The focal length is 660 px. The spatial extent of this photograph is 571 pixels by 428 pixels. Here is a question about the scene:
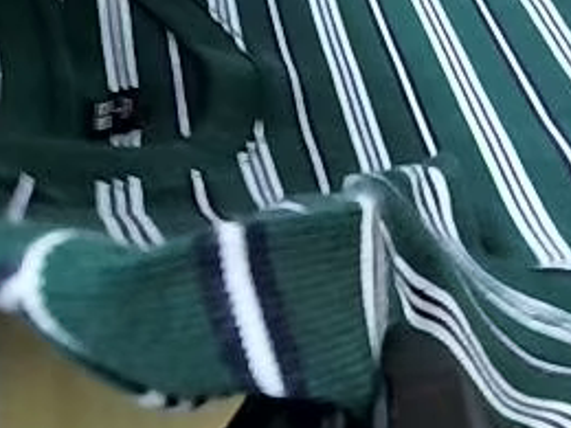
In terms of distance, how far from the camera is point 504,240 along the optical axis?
0.172 metres

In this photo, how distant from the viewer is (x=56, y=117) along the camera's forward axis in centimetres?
21.9

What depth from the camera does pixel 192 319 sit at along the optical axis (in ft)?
0.234

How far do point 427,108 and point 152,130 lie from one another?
8.4 cm

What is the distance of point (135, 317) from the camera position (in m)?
0.073

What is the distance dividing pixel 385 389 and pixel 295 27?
19.2 centimetres

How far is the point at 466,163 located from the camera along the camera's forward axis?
0.191 metres

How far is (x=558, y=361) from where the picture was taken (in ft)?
0.471

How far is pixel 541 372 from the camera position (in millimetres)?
142

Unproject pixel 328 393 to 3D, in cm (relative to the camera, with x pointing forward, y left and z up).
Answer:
(6.9, -0.4, -1.9)

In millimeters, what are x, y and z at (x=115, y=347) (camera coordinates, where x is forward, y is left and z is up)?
(73, 18, -14)

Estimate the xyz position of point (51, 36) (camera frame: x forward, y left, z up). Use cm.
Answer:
(23.7, 7.5, 5.7)

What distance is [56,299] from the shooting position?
0.073 metres

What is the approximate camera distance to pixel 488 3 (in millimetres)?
241
